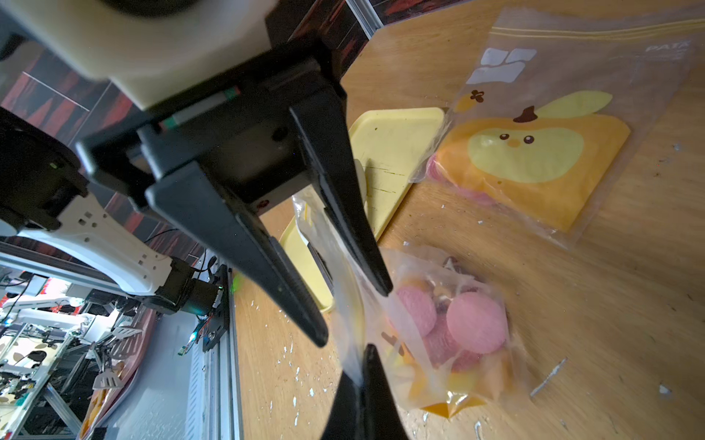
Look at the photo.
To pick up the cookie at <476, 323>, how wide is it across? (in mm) ~41 mm
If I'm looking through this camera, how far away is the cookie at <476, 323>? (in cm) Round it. ~17 cm
